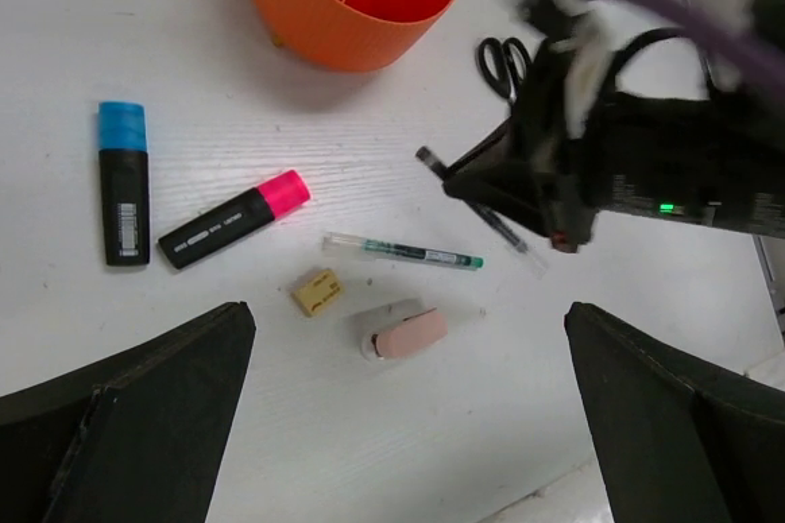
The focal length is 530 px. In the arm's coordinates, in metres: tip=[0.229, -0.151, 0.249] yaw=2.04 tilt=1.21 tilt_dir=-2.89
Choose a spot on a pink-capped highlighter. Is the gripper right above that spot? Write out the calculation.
Pink-capped highlighter: at (278, 197)
Spot straight below the gripper: (245, 361)
Gap right in the image ≈ 0.010 m
Gap up in the image ≈ 0.113 m
Image right, in the arm's axes = (cos(yaw), sin(yaw)) = (cos(2.04), sin(2.04)) = (-0.452, 0.892)
Image up, in the arm's axes = (-sin(yaw), cos(yaw)) = (-0.892, -0.452)
Move = gap right * image right + gap up * image up = 0.010 * (-0.452, 0.892) + 0.113 * (-0.892, -0.452) = (-0.105, -0.042) m
New position = tip + move = (0.229, -0.151) + (-0.105, -0.042) = (0.124, -0.193) m
Length of the move = sqrt((-0.105)^2 + (-0.042)^2) = 0.113 m
Lined up (within 0.02 m)? 0.113 >= 0.02, so no
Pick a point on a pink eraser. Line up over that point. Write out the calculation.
Pink eraser: at (418, 332)
Spot straight below the gripper: (245, 361)
Gap right in the image ≈ 0.113 m
Gap up in the image ≈ 0.022 m
Image right, in the arm's axes = (cos(yaw), sin(yaw)) = (cos(2.04), sin(2.04)) = (-0.452, 0.892)
Image up, in the arm's axes = (-sin(yaw), cos(yaw)) = (-0.892, -0.452)
Move = gap right * image right + gap up * image up = 0.113 * (-0.452, 0.892) + 0.022 * (-0.892, -0.452) = (-0.071, 0.091) m
New position = tip + move = (0.229, -0.151) + (-0.071, 0.091) = (0.158, -0.060) m
Length of the move = sqrt((-0.071)^2 + 0.091^2) = 0.115 m
Lined up before moving (within 0.02 m)? 0.115 >= 0.02, so no
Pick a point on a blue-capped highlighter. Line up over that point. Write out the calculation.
Blue-capped highlighter: at (124, 183)
Spot straight below the gripper: (245, 361)
Gap right in the image ≈ -0.084 m
Gap up in the image ≈ 0.104 m
Image right, in the arm's axes = (cos(yaw), sin(yaw)) = (cos(2.04), sin(2.04)) = (-0.452, 0.892)
Image up, in the arm's axes = (-sin(yaw), cos(yaw)) = (-0.892, -0.452)
Move = gap right * image right + gap up * image up = -0.084 * (-0.452, 0.892) + 0.104 * (-0.892, -0.452) = (-0.055, -0.122) m
New position = tip + move = (0.229, -0.151) + (-0.055, -0.122) = (0.174, -0.273) m
Length of the move = sqrt((-0.055)^2 + (-0.122)^2) = 0.134 m
Lined up before moving (within 0.02 m)? 0.134 >= 0.02, so no
